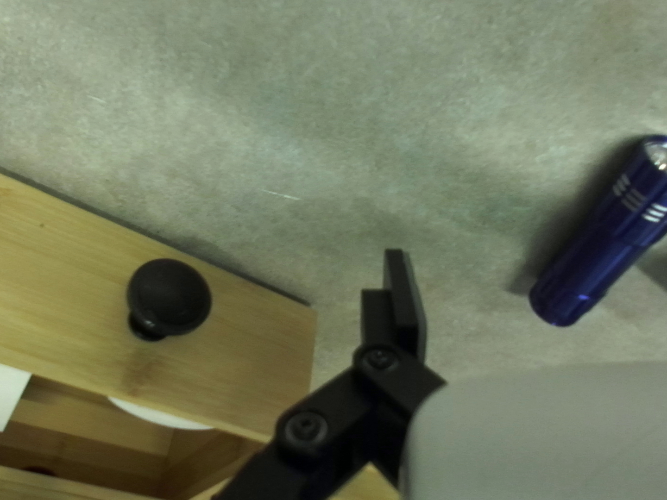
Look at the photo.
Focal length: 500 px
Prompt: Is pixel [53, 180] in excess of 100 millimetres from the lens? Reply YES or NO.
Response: YES

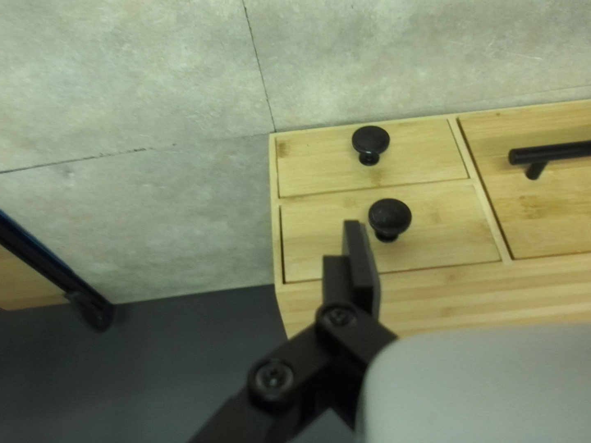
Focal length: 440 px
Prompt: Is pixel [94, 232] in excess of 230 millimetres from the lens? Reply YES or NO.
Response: YES

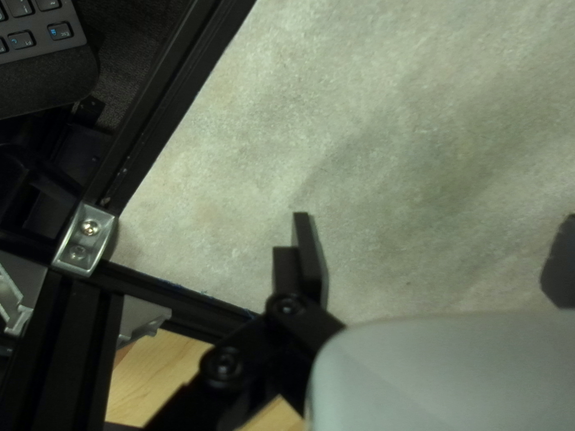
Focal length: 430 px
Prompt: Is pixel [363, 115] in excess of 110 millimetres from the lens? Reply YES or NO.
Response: YES

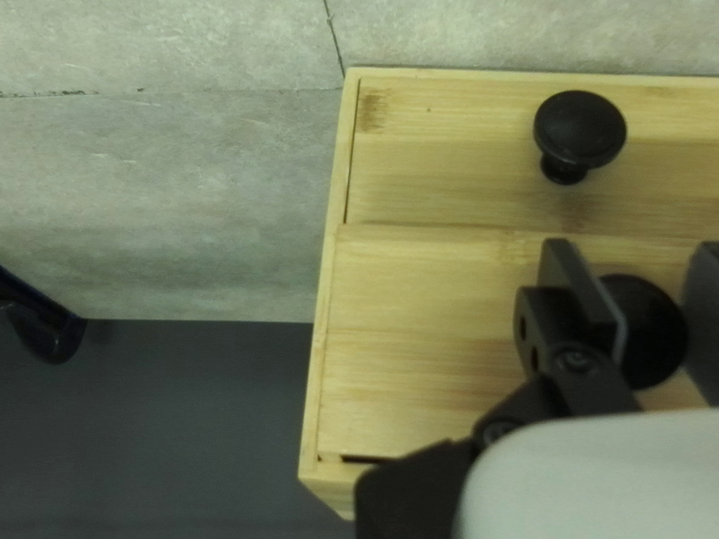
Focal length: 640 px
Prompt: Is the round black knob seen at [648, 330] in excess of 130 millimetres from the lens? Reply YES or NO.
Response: YES

